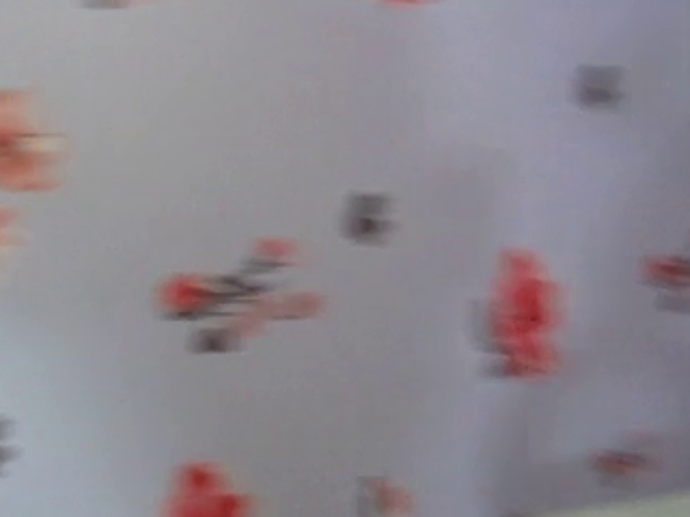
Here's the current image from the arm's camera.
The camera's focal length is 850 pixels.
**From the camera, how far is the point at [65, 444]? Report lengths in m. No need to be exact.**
approx. 0.57 m

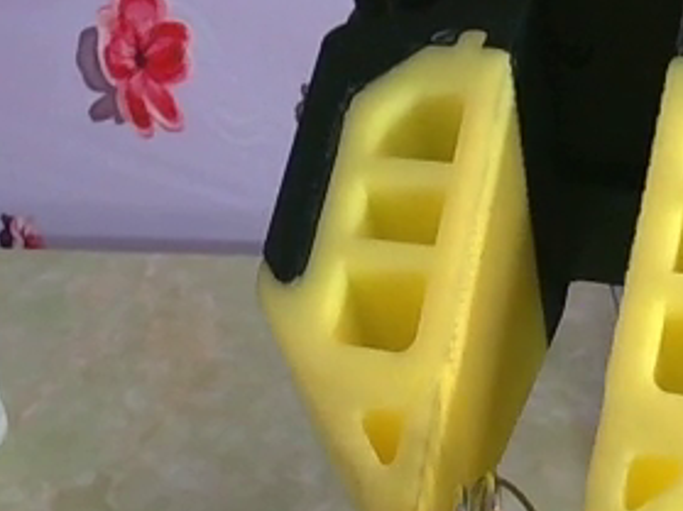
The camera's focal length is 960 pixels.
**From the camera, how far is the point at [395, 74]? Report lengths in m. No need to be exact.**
approx. 0.12 m

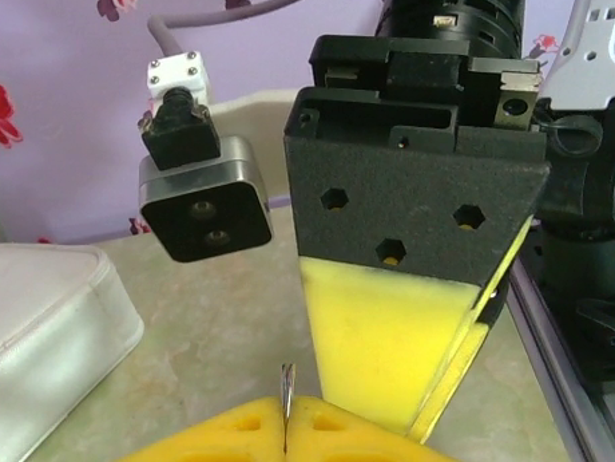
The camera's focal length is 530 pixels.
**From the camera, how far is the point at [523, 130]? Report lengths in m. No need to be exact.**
approx. 0.13 m

